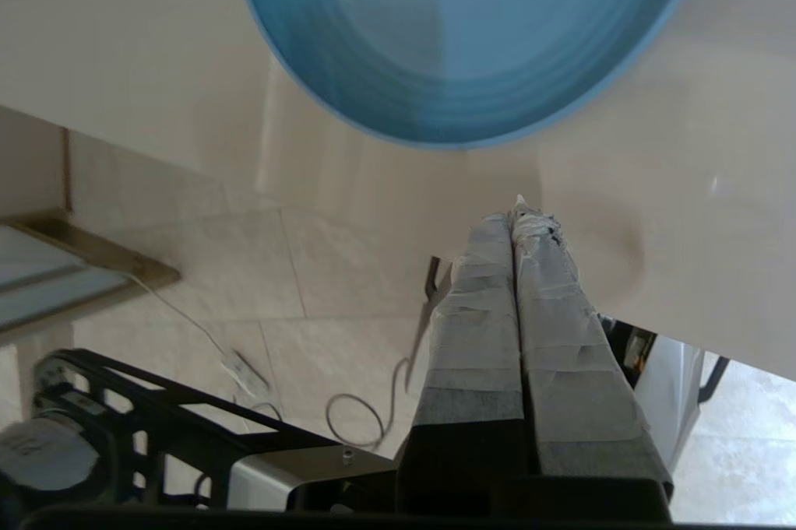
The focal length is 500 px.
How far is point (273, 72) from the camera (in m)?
0.226
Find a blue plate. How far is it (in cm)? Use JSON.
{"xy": [452, 57], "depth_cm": 19.8}
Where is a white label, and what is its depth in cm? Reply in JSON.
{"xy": [36, 451], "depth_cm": 37.4}
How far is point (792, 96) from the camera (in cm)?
16.4
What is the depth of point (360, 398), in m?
1.605
